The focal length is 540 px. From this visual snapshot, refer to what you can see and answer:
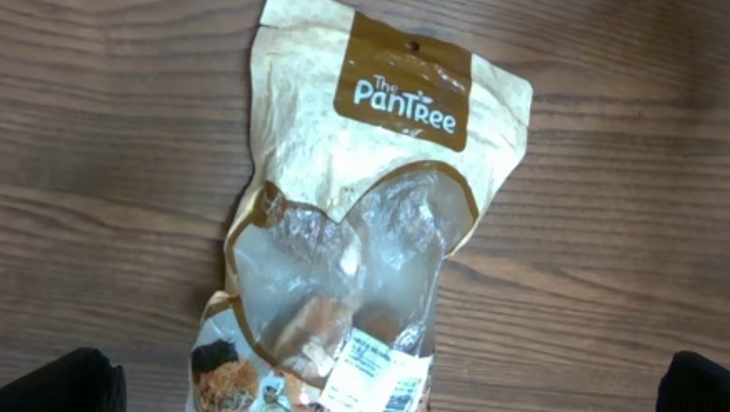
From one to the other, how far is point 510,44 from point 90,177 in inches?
9.28

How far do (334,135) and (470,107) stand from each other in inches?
3.02

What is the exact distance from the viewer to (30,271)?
0.27 metres

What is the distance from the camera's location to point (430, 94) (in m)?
0.27

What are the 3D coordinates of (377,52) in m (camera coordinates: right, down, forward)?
(0.006, -0.077, 0.269)

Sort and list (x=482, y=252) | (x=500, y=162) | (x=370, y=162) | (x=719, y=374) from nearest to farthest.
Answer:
(x=719, y=374) → (x=370, y=162) → (x=500, y=162) → (x=482, y=252)

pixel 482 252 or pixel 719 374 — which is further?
pixel 482 252

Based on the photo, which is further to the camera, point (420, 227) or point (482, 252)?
point (482, 252)

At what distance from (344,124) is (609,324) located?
211mm

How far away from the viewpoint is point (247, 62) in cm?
27.8

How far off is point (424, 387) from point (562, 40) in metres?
0.21

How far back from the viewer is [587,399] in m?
0.34

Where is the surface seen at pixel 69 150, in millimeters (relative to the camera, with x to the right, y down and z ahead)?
(-144, -27, 264)

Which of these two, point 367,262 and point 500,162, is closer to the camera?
point 367,262

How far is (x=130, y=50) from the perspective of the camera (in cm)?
26.6

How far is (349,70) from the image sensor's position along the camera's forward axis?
26.1 cm

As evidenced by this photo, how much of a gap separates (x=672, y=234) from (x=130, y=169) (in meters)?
0.32

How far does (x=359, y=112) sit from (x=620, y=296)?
8.09 inches

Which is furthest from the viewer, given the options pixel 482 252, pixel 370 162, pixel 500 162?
pixel 482 252

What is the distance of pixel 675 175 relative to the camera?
33.6 cm

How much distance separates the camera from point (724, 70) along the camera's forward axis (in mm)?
338

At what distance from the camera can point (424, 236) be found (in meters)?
0.26

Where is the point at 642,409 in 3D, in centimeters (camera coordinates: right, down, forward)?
(17.7, 12.9, 34.4)
